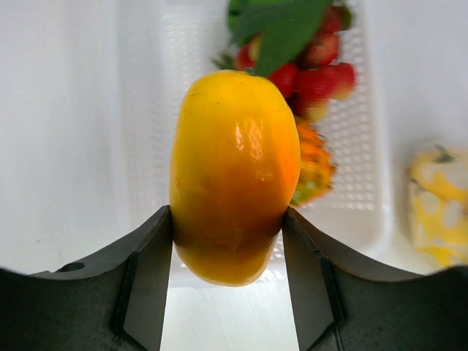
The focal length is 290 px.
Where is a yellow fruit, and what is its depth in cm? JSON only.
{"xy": [234, 176], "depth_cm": 11.7}
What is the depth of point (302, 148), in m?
0.273
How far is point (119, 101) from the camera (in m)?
0.357
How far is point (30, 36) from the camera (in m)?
0.348
